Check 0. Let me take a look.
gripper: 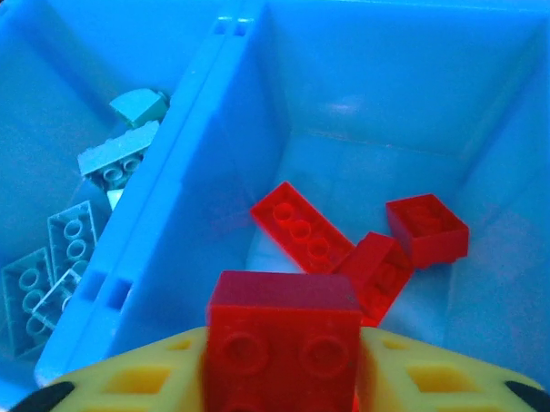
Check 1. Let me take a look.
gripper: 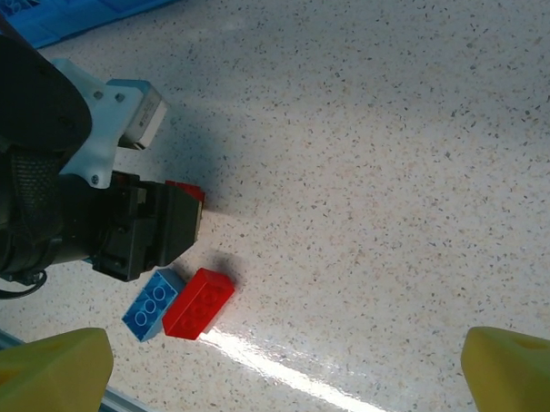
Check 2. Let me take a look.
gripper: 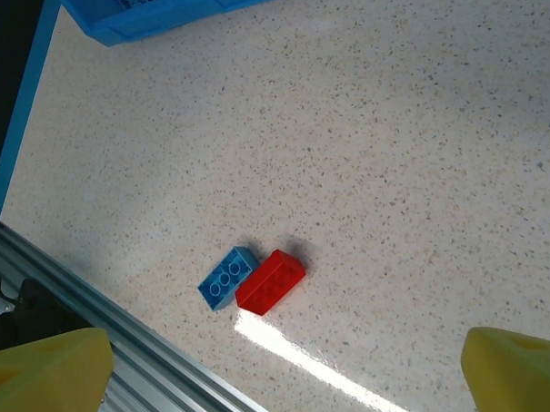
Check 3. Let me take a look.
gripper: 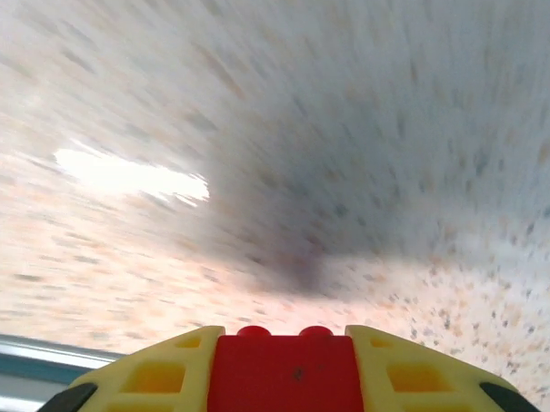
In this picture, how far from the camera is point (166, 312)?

0.128m

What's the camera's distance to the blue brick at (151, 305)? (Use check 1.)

0.332m

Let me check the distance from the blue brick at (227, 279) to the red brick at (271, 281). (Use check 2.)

0.062m

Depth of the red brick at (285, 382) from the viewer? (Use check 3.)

0.074m

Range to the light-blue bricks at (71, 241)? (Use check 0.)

0.241m

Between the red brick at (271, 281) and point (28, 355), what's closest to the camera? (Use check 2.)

Point (28, 355)

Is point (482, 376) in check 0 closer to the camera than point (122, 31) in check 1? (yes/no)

Yes

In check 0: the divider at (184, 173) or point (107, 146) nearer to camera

The divider at (184, 173)

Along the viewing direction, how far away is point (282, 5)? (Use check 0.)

0.185m

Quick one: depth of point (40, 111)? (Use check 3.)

0.098m

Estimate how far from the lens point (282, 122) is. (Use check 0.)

0.251m

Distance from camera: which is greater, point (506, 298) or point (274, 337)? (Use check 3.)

Point (506, 298)

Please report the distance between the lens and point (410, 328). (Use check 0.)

0.202m

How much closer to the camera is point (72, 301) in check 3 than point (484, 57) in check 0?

0.048m

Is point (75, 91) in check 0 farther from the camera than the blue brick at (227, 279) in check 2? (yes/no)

No

